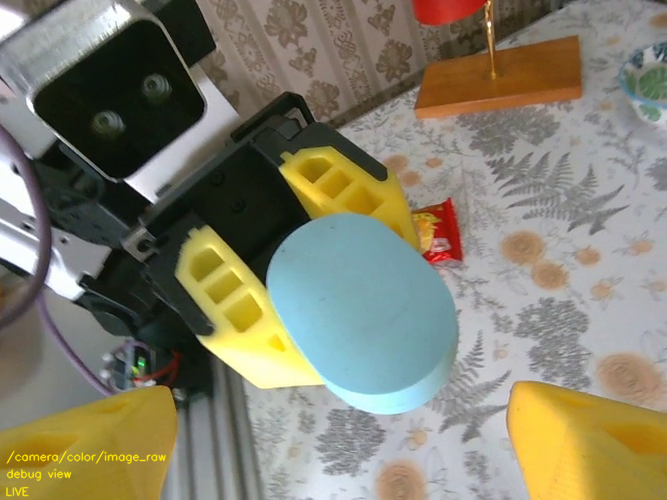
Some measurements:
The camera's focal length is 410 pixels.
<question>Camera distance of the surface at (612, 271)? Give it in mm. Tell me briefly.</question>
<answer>About 359 mm.</answer>
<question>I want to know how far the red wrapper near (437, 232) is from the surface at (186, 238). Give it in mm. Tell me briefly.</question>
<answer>Roughly 334 mm.</answer>
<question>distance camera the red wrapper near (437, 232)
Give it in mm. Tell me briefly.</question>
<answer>Somewhere near 435 mm.</answer>
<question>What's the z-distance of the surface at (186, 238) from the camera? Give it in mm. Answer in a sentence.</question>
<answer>The camera is 142 mm from the surface at (186, 238).</answer>
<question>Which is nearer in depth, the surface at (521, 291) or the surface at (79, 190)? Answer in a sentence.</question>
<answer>The nearer one is the surface at (79, 190).</answer>
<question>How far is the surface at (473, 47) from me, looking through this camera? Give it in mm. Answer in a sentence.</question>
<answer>That's 727 mm.</answer>
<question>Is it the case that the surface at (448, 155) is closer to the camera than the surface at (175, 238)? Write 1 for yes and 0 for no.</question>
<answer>0</answer>
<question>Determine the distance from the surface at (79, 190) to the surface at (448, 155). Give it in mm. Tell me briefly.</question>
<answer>About 423 mm, straight-line.</answer>
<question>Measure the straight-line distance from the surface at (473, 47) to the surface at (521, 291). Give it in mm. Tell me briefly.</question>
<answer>Close to 537 mm.</answer>
